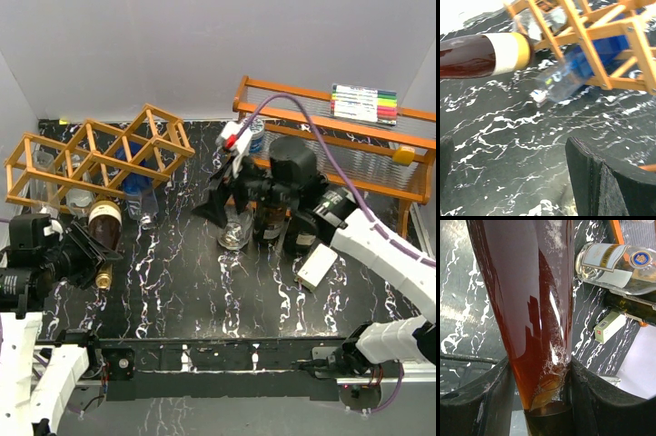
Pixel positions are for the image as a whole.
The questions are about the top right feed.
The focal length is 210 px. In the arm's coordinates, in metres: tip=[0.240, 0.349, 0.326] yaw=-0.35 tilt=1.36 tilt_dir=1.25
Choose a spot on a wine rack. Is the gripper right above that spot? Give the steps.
Wine rack: pixel (641, 57)
Going straight down, the gripper lands at: (537, 194)
Offset right in the picture ≈ 0.172 m
Offset up in the picture ≈ 0.159 m
Picture right, in the arm's axes = (cos(yaw), sin(yaw)) = (cos(-0.35), sin(-0.35)) = (0.939, -0.343)
Picture up, in the arm's axes = (-sin(yaw), cos(yaw)) = (0.343, 0.939)
Move = offset right * picture right + offset up * picture up = 0.172 * (0.939, -0.343) + 0.159 * (0.343, 0.939) = (0.216, 0.090) m
Goal = tip + move = (0.240, 0.349) + (0.216, 0.090) = (0.456, 0.439) m
Distance to move = sqrt(0.216^2 + 0.090^2) = 0.234 m
Lined up (within 0.02 m)? 0.234 >= 0.02, so no
